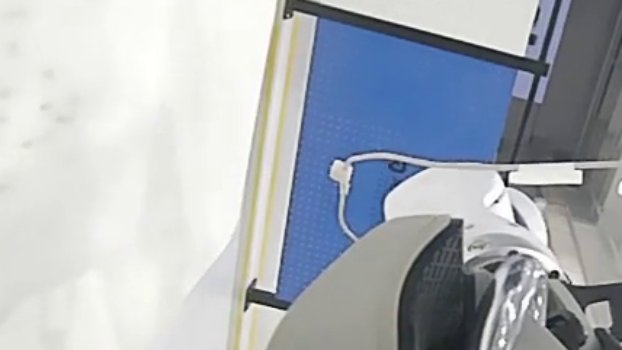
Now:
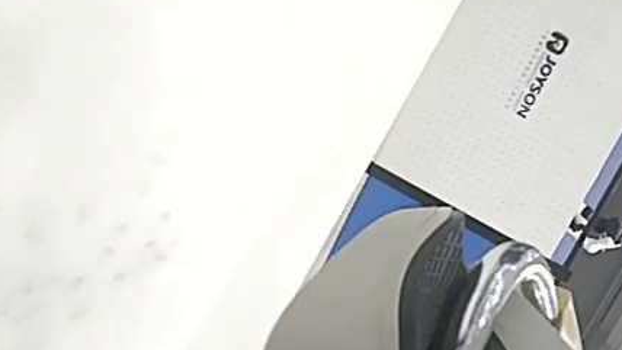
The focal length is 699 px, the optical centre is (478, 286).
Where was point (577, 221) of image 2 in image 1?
[542, 10]
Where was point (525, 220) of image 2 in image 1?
[484, 23]
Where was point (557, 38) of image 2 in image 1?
out of view
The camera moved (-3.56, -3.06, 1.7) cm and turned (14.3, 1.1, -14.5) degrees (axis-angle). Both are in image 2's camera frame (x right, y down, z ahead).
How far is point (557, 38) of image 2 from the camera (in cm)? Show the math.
In image 1: out of view, so can't triangulate
Depth ≈ 305.5 cm
